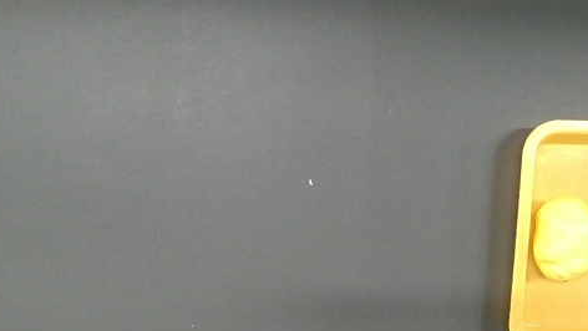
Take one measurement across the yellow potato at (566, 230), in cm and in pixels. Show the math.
Real size: about 9.1 cm
Endpoints: (566, 197), (566, 280)
Apparent size = 280 - 197 = 83 px
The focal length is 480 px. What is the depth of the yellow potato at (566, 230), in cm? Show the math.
Distance from the camera = focal length * real size / apparent size = 480 * 9.1 / 83 = 52.6 cm
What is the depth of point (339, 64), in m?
0.54
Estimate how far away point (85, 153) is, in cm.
55.6
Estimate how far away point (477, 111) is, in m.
0.55
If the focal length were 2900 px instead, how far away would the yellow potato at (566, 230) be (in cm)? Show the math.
Distance from the camera = focal length * real size / apparent size = 2900 * 9.1 / 83 = 318.0 cm
